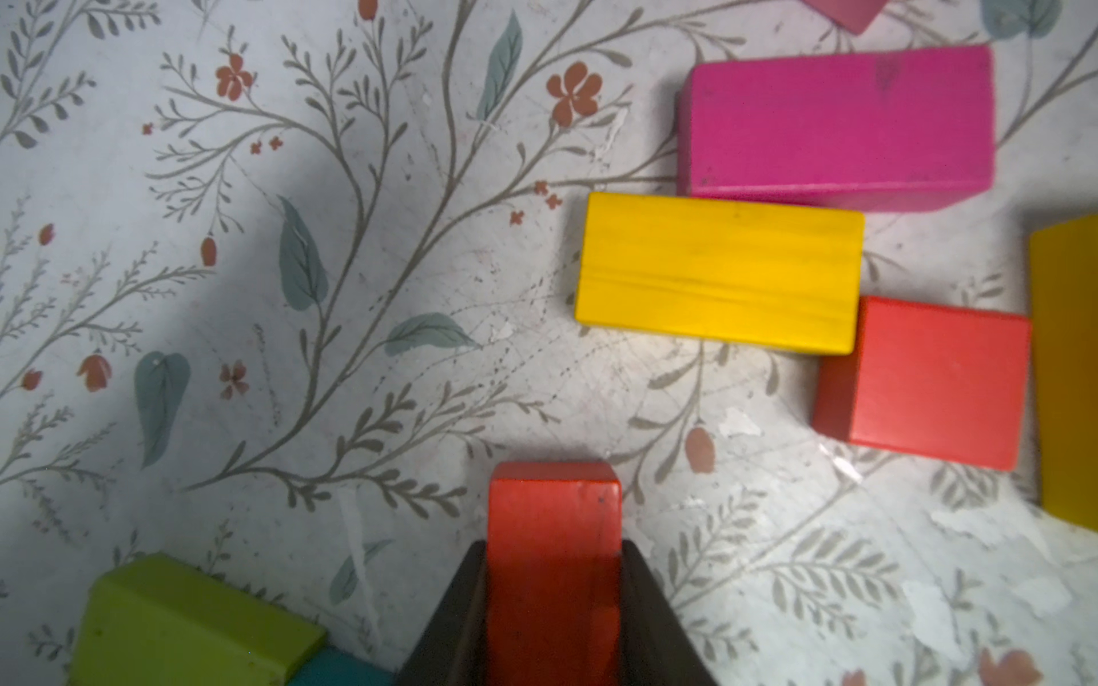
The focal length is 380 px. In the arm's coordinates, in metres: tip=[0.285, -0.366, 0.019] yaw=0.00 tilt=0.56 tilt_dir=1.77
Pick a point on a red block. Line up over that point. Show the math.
Red block: at (553, 523)
Where the gripper would land: (548, 559)
Offset right in the image ≈ 0.003 m
Offset up in the image ≈ 0.013 m
Image right, in the arm's axes = (cos(yaw), sin(yaw)) = (cos(0.00), sin(0.00)) = (1.000, 0.000)
Image up, in the arm's axes = (-sin(yaw), cos(yaw)) = (0.000, 1.000)
Move = offset right * image right + offset up * image up = 0.003 * (1.000, 0.000) + 0.013 * (0.000, 1.000) = (0.003, 0.013) m
Goal = tip + move = (0.285, -0.366) + (0.003, 0.013) = (0.288, -0.353) m
Distance to move = sqrt(0.003^2 + 0.013^2) = 0.013 m
Lined up already (within 0.02 m)? 0.013 < 0.02, so yes
